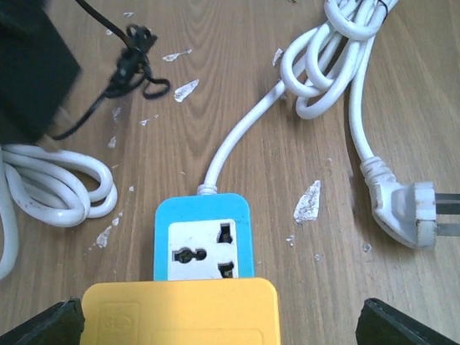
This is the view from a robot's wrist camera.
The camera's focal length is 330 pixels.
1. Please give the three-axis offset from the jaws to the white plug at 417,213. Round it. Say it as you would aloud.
Right by nine centimetres, up by zero centimetres, forward by seven centimetres
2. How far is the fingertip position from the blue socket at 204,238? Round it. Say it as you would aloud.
Seven centimetres
